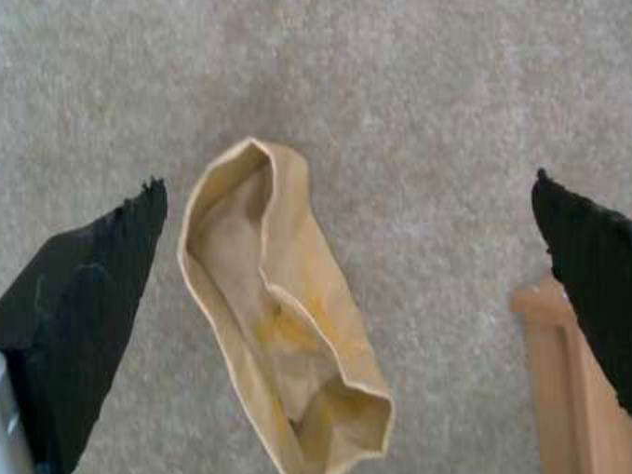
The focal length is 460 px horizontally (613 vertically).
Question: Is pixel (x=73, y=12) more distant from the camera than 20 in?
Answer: nope

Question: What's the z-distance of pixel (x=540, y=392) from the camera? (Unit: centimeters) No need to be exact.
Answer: Estimated at 42 cm.

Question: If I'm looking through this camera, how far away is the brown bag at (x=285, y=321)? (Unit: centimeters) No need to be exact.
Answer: The depth is 34 cm.

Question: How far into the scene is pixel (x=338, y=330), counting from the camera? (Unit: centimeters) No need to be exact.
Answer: 34 cm or so.

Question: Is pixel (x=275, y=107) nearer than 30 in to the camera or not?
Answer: yep

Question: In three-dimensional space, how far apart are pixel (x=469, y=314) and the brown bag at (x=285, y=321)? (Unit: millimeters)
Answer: roughly 175 mm

